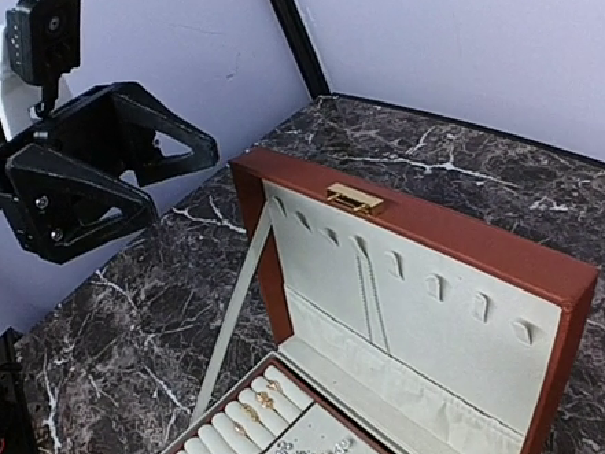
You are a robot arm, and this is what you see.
[request] Report the depth value at the spot at <404, 225>. [cm] Reply in plain English.
[reply] Along the camera's viewing axis, the spot at <404, 225> is 20.2 cm out.
[request] Report the depth value at the spot at <251, 397>. [cm] Reply in plain English.
[reply] Along the camera's viewing axis, the spot at <251, 397> is 35.9 cm out.
[request] Report the depth value at the spot at <170, 30>. [cm] Reply in plain English.
[reply] Along the camera's viewing axis, the spot at <170, 30> is 70.8 cm out.
[request] Report the depth value at the spot at <131, 52>. [cm] Reply in plain English.
[reply] Along the camera's viewing axis, the spot at <131, 52> is 68.2 cm out.
[request] Report the depth value at the spot at <524, 410>. [cm] Reply in plain English.
[reply] Along the camera's viewing axis, the spot at <524, 410> is 20.8 cm out.
